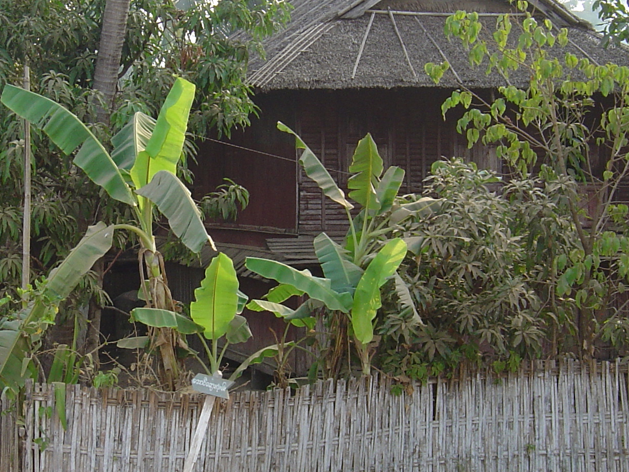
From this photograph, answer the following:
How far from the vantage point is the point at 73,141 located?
24.9 ft

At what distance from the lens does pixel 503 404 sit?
9070 millimetres

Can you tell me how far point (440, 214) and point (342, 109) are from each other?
4240mm

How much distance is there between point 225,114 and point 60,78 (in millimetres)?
1858

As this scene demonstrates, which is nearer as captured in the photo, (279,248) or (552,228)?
(552,228)

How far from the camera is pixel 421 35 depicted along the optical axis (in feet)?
44.2

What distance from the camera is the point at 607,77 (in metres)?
9.30

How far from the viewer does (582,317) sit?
32.6 ft

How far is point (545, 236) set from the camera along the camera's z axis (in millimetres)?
9390

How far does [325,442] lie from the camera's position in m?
8.27

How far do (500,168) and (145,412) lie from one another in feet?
25.4

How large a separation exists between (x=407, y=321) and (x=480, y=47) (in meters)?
2.91

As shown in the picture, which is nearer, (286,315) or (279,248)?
(286,315)

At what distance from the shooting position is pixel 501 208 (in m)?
9.08

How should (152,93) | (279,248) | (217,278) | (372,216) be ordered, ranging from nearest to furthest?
(217,278) < (372,216) < (152,93) < (279,248)

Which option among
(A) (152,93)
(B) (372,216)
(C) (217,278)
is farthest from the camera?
(A) (152,93)

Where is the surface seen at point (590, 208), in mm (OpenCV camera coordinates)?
(3248, -336, 11739)

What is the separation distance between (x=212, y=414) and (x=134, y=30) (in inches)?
201

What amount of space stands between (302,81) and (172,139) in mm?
4520

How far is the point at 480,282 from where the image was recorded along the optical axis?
911 cm

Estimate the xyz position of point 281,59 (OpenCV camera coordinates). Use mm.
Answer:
(-445, -2301, 12206)

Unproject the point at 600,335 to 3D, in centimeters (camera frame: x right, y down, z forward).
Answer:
(278, 97, 976)

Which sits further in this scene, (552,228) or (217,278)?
(552,228)
